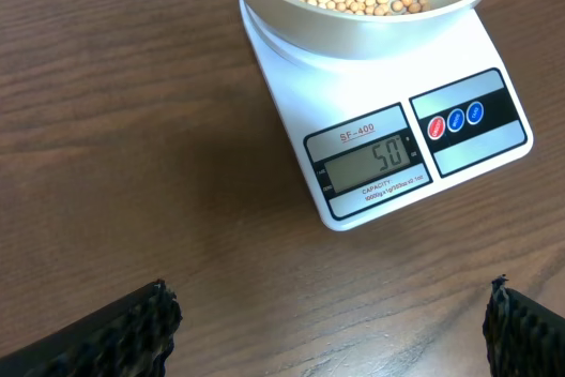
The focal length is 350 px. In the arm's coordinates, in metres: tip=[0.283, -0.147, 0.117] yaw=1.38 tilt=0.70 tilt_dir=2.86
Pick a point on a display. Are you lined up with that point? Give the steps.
Display: at (380, 157)
Going straight down, the gripper lands at: (317, 286)
Error right in the image ≈ 0.036 m
Error up in the image ≈ 0.078 m
Image right, in the arm's axes = (cos(yaw), sin(yaw)) = (cos(1.38), sin(1.38)) = (0.190, 0.982)
Image up, in the arm's axes = (-sin(yaw), cos(yaw)) = (-0.982, 0.190)
Move = error right · image right + error up · image up = 0.036 · (0.190, 0.982) + 0.078 · (-0.982, 0.190) = (-0.070, 0.050) m
New position = tip + move = (0.283, -0.147) + (-0.070, 0.050) = (0.213, -0.097) m
Length of the move = √((-0.070)² + 0.050²) = 0.086 m
Lined up (within 0.02 m)? 0.086 ≥ 0.02, so no
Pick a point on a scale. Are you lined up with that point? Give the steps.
Scale: at (407, 123)
Going straight down, the gripper lands at: (317, 286)
Error right in the image ≈ 0.053 m
Error up in the image ≈ 0.101 m
Image right, in the arm's axes = (cos(yaw), sin(yaw)) = (cos(1.38), sin(1.38)) = (0.190, 0.982)
Image up, in the arm's axes = (-sin(yaw), cos(yaw)) = (-0.982, 0.190)
Move = error right · image right + error up · image up = 0.053 · (0.190, 0.982) + 0.101 · (-0.982, 0.190) = (-0.089, 0.071) m
New position = tip + move = (0.283, -0.147) + (-0.089, 0.071) = (0.194, -0.076) m
Length of the move = √((-0.089)² + 0.071²) = 0.114 m
Lined up (within 0.02 m)? 0.114 ≥ 0.02, so no
